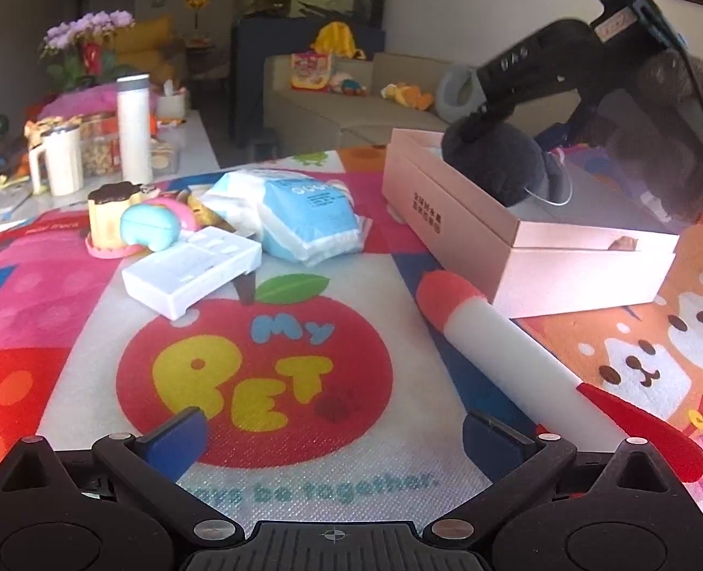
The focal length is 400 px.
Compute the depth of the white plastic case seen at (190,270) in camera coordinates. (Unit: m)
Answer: 0.210m.
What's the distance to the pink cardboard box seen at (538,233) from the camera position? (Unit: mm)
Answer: 208mm.
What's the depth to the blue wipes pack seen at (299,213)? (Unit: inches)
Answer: 9.5in.
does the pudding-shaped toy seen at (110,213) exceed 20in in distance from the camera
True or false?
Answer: False.
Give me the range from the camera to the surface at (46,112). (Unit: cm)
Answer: 83.8cm.
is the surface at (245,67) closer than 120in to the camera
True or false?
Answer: True.
